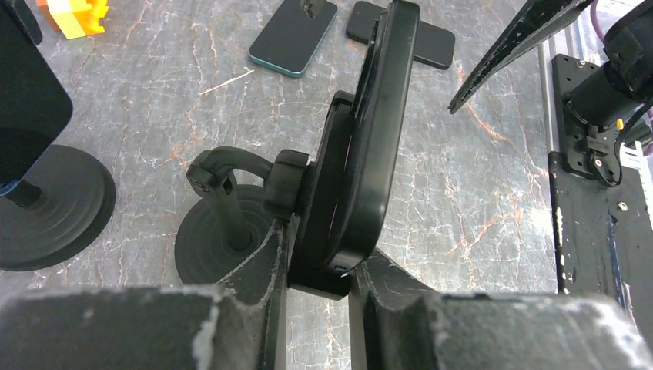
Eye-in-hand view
[request] Find the distance between the point at (273, 23) and the camera. (Unit: cm) Number only.
[reply] 41.5
[request] What's the z-distance of the point at (102, 31) from the camera? (Unit: cm) Number only.
[reply] 38.0
[request] At what distance from the camera does the point at (311, 42) appear? (Unit: cm) Number only.
[reply] 41.1
[request] Report the depth value at the point at (252, 327). (Unit: cm) Number only.
[reply] 4.7
[request] What depth does the camera see the point at (329, 80) at? (Unit: cm) Number only.
[reply] 40.1
